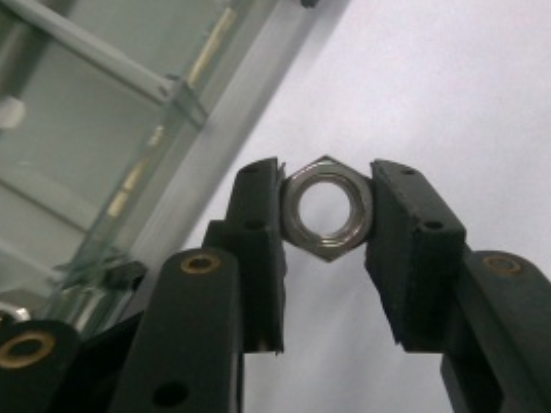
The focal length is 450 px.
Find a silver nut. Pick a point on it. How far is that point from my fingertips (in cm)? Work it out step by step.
Where the fingertips would meet: at (319, 221), depth ≈ 10.8 cm
Silver nut: at (327, 245), depth ≈ 10.3 cm
Forward = object depth − fingertip depth = 10.3 − 10.8 = -0.5 cm
Right of the fingertips ≈ 0.2 cm
Down from the fingertips ≈ 0.6 cm
Total distance = √(forward² + right² + down²) = √((-0.5)² + 0.2² + 0.6²) = 0.8 cm
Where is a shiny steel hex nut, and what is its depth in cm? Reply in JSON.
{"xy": [13, 307], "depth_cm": 12.7}
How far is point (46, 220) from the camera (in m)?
0.14
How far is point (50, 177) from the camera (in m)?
0.14
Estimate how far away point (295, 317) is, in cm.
14.1
